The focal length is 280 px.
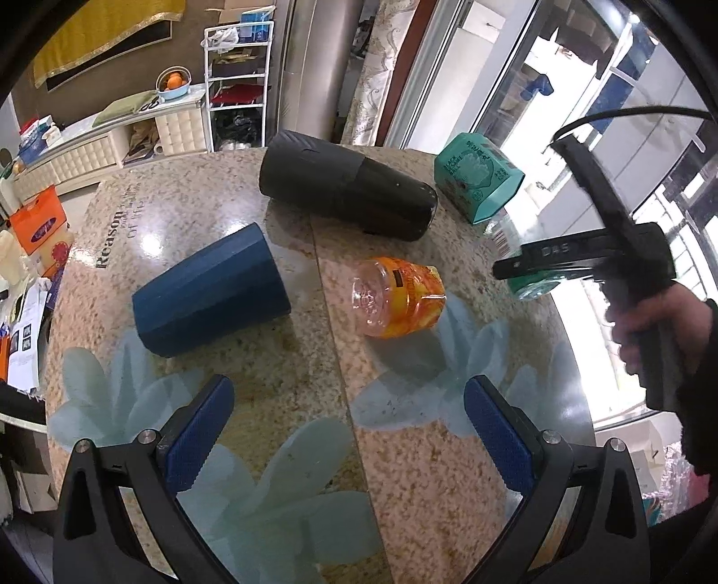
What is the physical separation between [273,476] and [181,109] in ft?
5.072

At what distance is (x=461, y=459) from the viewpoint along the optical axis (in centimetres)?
20.2

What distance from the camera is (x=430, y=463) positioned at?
19.7cm

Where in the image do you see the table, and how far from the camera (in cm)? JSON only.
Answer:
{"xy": [404, 449], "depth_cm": 19.9}

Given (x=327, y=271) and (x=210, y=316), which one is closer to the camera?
(x=210, y=316)

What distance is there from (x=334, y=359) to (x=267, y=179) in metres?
0.177

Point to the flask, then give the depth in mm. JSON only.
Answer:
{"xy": [346, 183], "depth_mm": 234}

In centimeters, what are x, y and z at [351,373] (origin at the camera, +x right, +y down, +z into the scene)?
(-0.2, 6.0, 22.0)

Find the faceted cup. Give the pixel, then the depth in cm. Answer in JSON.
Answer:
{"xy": [211, 292], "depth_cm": 16.2}

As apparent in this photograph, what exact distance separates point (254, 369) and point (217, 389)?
0.113m

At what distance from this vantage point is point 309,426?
0.635 ft

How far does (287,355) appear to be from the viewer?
0.707 ft

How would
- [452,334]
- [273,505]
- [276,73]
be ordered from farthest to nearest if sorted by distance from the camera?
[276,73]
[452,334]
[273,505]

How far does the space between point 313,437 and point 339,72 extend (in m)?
1.538

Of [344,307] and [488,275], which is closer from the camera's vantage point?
[344,307]

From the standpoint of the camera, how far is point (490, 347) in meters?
0.261

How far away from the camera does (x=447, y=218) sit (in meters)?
0.337

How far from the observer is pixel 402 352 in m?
0.238

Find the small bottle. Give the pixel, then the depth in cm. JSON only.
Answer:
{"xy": [399, 296], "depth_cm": 18.9}

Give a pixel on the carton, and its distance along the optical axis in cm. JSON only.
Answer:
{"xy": [478, 177], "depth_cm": 28.4}

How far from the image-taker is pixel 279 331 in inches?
8.78

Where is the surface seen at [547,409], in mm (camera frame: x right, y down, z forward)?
(224, 126, 242)
